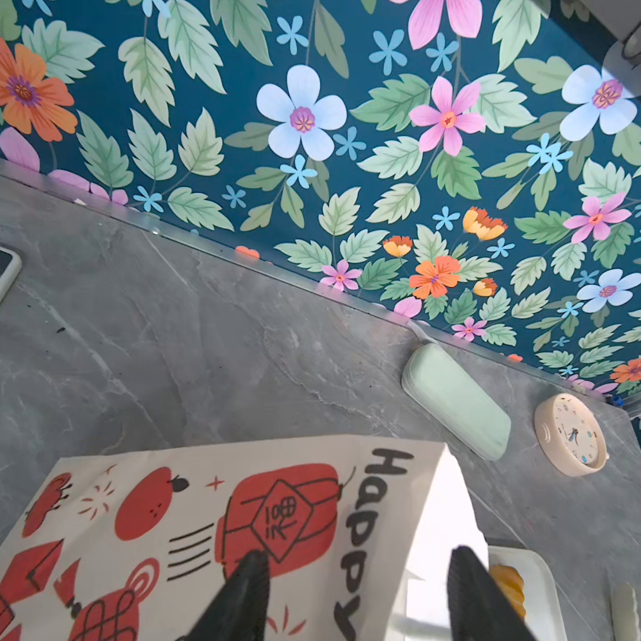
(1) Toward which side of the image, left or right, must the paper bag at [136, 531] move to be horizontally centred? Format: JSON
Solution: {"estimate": "right"}
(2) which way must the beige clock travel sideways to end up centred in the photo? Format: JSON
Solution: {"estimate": "left"}
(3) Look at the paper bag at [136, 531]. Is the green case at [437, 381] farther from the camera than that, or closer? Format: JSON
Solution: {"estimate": "farther"}
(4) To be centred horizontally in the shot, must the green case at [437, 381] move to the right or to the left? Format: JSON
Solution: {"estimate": "left"}
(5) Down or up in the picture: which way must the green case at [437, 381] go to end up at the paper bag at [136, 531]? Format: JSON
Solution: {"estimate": "down"}
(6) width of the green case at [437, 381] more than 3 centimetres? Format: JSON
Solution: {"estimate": true}
